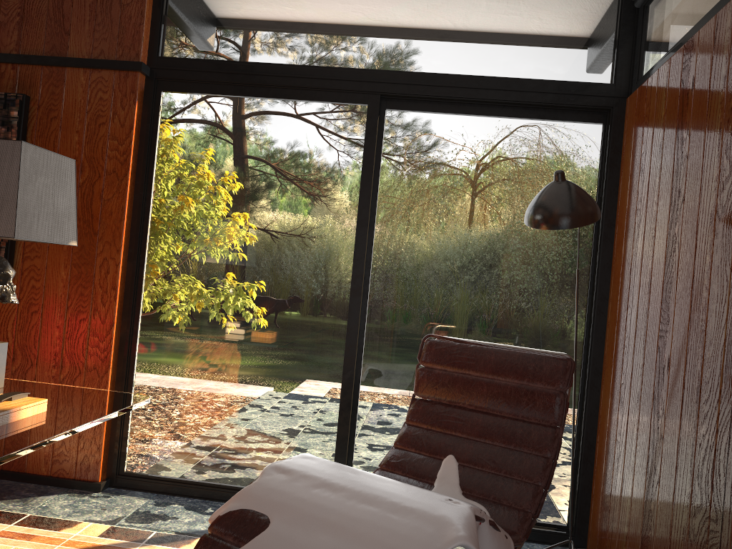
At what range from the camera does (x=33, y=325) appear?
294 centimetres

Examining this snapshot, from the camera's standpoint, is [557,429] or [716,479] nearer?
[716,479]

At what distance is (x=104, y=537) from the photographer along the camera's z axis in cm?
242

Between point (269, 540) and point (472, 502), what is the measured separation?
30.1 inches

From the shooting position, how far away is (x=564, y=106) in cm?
280

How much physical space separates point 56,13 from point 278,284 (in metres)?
1.64

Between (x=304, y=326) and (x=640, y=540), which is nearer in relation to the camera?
(x=640, y=540)

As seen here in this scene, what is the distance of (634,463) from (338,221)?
1.55 m

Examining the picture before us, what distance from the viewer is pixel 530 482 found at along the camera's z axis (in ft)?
6.61

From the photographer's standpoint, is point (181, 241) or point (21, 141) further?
point (181, 241)

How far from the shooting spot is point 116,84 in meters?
2.93

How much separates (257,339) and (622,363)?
1.57 m

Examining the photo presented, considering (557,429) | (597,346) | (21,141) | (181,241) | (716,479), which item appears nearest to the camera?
(716,479)

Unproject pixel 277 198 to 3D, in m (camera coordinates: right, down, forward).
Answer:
(-0.41, -0.35, 2.93)

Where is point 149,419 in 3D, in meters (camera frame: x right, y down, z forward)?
(-1.01, 0.68, 2.96)

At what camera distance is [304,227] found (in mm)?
2910

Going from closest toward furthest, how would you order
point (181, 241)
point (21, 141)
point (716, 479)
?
point (716, 479)
point (21, 141)
point (181, 241)

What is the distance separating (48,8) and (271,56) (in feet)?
3.51

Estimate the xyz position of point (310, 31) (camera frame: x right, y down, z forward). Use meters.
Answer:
(-0.26, -1.12, 2.93)

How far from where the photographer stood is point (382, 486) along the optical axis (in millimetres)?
1614

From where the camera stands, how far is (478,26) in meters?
2.85

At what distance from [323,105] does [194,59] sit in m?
0.65

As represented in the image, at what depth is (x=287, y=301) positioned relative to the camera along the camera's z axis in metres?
2.91
